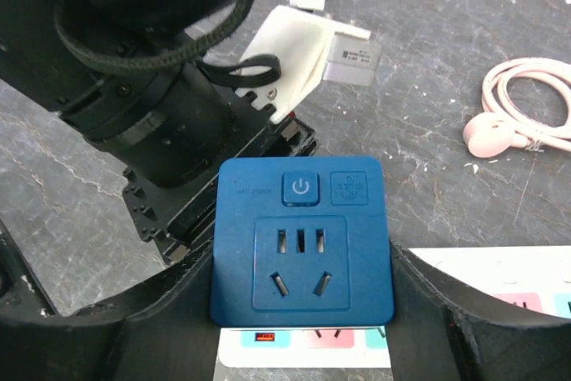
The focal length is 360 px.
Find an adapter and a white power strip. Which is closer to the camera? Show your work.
Adapter: at (302, 267), depth ≈ 11.5 cm
White power strip: at (569, 281), depth ≈ 24.1 cm
Compare the depths: 11.5 < 24.1
Closer: adapter
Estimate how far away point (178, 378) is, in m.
0.09
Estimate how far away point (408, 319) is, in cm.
10.2
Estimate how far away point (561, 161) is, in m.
0.31
